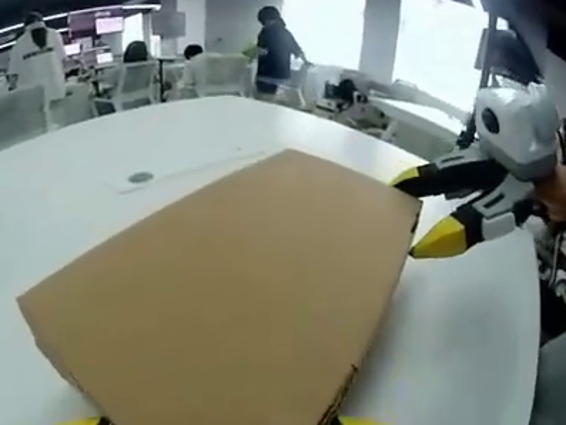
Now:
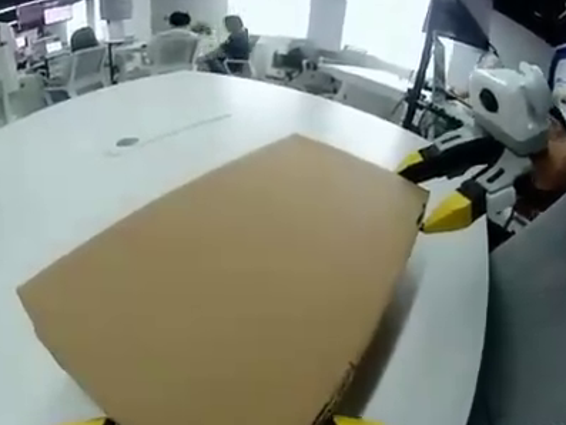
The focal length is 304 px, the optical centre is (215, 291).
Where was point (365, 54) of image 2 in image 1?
[416, 90]
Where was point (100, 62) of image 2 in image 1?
[149, 77]
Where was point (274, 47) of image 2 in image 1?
[325, 77]
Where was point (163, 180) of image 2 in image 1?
hidden
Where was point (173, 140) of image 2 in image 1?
[194, 179]
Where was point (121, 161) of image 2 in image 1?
[129, 202]
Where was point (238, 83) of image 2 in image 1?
[278, 110]
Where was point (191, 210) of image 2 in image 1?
[134, 352]
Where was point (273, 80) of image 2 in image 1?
[322, 111]
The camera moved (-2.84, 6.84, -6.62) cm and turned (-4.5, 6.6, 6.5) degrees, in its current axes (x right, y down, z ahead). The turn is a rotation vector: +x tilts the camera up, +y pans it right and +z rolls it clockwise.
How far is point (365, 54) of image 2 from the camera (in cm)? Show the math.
In image 1: (416, 90)
Lens distortion: too large to triangulate
Depth ≈ 302.9 cm
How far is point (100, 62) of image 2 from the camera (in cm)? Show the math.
In image 1: (149, 77)
Lens distortion: too large to triangulate
Depth ≈ 205.7 cm
